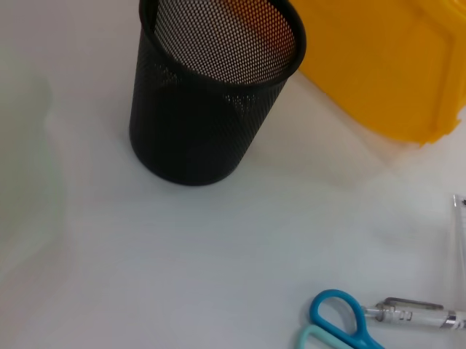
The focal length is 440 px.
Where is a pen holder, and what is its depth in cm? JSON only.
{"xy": [211, 94], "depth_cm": 20.4}
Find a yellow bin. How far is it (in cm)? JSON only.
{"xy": [386, 65], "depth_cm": 29.5}
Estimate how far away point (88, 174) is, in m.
0.271
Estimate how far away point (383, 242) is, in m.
0.304
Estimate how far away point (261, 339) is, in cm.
25.2
